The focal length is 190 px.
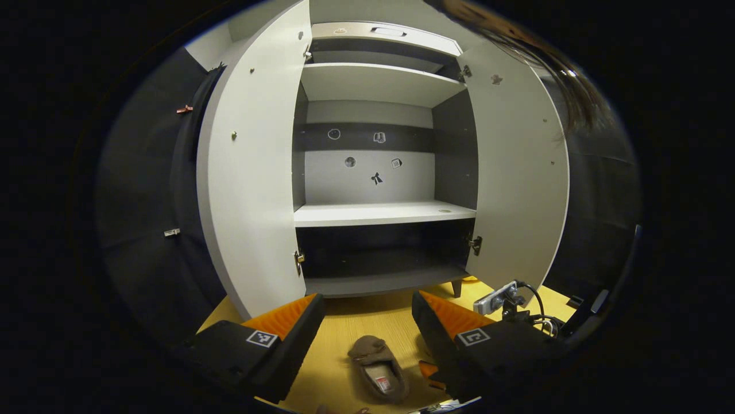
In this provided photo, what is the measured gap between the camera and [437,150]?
24.64 inches

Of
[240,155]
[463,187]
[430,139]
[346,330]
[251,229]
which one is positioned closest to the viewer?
[240,155]

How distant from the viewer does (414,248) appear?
2.105ft

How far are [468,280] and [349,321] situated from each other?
0.453 m

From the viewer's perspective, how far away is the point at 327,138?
1.944 feet

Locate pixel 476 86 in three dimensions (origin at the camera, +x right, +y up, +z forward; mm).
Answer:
(317, 402, 339)

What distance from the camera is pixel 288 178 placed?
0.333m

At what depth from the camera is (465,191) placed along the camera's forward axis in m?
0.489

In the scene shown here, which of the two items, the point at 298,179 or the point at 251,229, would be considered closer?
the point at 251,229

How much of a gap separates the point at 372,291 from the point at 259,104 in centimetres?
45.6

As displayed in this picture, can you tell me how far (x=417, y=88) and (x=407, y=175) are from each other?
1.189 ft

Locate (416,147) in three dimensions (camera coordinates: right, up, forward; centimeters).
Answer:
(18.5, 26.2, 63.2)

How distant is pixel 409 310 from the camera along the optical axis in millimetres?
451

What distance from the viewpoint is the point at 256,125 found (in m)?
0.170

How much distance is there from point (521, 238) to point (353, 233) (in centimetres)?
52.4

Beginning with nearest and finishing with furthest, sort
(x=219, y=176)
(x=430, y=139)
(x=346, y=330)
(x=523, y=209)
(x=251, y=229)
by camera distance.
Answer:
(x=219, y=176) < (x=251, y=229) < (x=523, y=209) < (x=346, y=330) < (x=430, y=139)

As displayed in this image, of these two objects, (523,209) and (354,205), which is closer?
(523,209)

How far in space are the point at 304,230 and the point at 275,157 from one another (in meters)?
0.414

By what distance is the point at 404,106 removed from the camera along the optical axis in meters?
0.594

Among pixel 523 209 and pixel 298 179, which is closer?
pixel 523 209

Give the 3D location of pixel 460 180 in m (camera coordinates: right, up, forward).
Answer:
(0.291, 0.101, 0.511)

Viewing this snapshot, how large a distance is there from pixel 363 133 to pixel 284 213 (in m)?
0.454

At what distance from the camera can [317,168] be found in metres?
0.613
